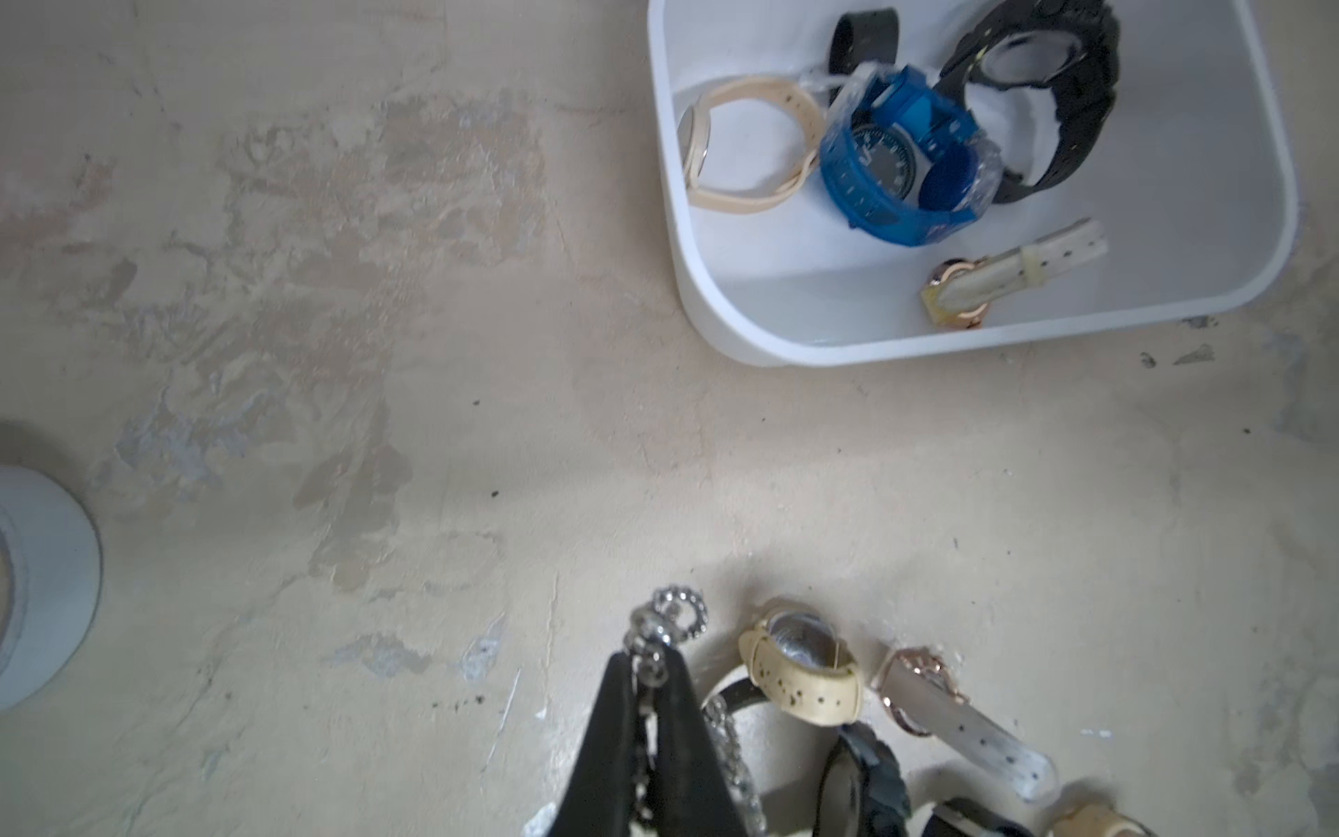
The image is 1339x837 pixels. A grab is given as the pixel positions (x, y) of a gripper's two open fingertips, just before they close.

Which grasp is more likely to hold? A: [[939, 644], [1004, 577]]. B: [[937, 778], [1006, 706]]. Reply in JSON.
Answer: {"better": "B", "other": "misses"}

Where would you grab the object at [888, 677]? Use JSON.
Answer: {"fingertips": [[930, 779], [1004, 701]]}

